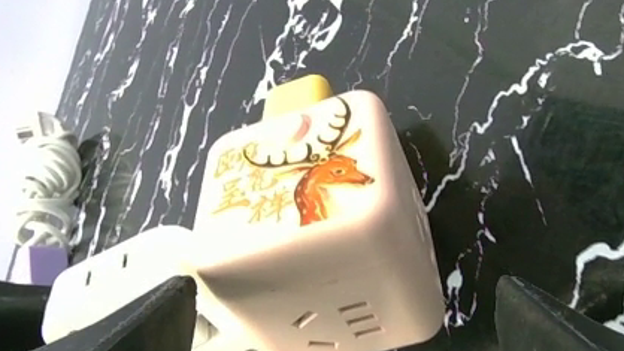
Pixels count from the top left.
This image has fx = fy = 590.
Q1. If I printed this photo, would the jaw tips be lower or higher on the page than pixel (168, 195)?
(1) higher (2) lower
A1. (2) lower

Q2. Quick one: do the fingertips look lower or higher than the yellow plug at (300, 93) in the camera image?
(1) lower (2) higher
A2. (1) lower

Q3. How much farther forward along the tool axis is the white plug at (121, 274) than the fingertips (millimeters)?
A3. 13 mm

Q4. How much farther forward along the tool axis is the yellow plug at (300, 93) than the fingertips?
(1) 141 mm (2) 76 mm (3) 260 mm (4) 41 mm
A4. (2) 76 mm

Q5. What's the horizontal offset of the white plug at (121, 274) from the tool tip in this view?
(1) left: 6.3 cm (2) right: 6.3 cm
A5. (1) left: 6.3 cm

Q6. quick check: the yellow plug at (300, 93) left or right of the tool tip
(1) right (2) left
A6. (2) left

